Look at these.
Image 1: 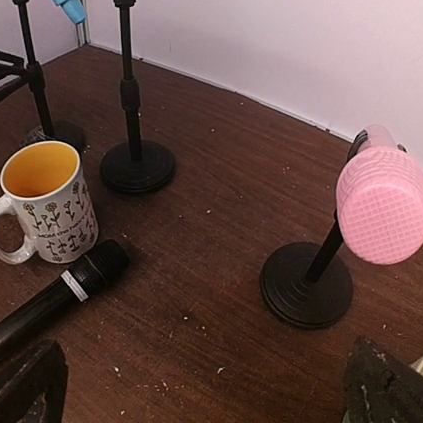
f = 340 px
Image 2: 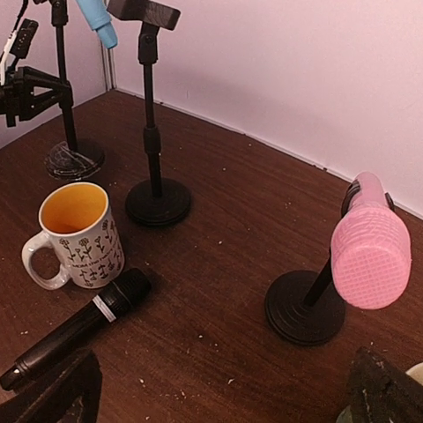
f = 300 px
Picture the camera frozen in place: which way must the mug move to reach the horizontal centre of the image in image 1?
right
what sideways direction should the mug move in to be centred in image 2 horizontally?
right
